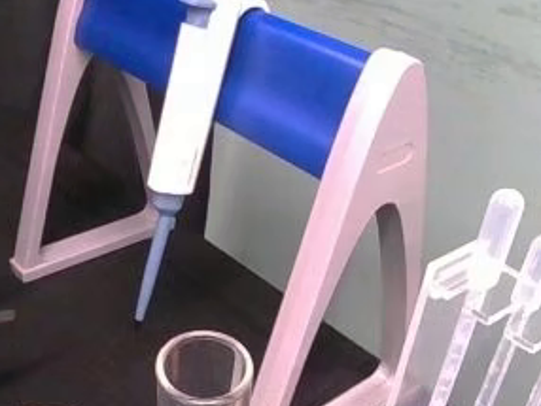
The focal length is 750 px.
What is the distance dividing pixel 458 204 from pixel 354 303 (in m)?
0.229

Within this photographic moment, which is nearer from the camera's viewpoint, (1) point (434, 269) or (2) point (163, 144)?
(1) point (434, 269)

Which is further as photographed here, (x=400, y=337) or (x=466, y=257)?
(x=400, y=337)

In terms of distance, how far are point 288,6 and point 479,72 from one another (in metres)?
0.256

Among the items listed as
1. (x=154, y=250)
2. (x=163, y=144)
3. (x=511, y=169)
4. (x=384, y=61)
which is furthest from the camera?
(x=511, y=169)

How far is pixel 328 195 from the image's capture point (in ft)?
1.288

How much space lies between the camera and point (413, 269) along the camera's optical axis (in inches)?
18.56

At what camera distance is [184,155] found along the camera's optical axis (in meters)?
0.447

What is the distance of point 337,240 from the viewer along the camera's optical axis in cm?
39.5

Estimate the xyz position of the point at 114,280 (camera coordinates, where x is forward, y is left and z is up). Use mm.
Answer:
(640, 137, -68)

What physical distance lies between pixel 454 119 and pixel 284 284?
1.252 feet

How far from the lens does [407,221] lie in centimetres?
43.9

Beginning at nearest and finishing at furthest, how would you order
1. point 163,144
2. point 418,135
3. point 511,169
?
point 418,135
point 163,144
point 511,169

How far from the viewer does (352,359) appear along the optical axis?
59.7 cm

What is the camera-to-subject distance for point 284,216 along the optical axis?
1.057 metres

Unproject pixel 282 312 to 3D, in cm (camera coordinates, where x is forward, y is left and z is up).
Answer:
(42.4, -0.6, -6.2)

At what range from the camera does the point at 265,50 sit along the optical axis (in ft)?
1.403

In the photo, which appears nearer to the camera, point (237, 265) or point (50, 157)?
point (50, 157)

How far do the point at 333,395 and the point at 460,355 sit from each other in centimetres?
17.6

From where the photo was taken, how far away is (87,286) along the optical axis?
2.059 ft

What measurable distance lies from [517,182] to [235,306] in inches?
13.35

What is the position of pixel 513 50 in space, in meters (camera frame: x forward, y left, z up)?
(0.759, -0.226, 0.144)

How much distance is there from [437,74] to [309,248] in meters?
0.469
